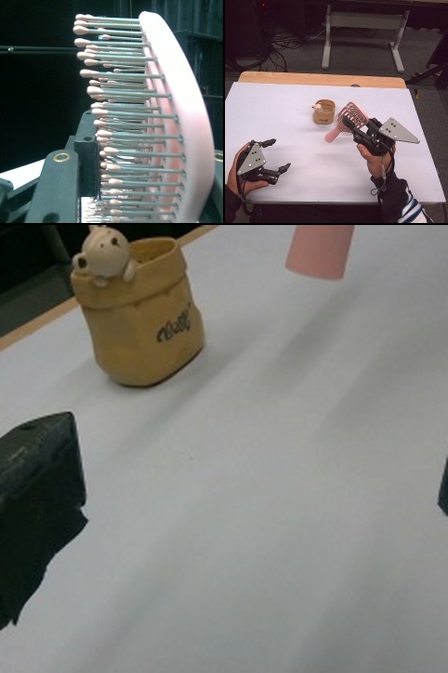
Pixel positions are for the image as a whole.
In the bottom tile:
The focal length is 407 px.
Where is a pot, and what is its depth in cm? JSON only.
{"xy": [142, 313], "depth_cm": 26.1}
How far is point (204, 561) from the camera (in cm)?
17.7
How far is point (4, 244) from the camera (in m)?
1.549
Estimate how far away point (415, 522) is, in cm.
17.2
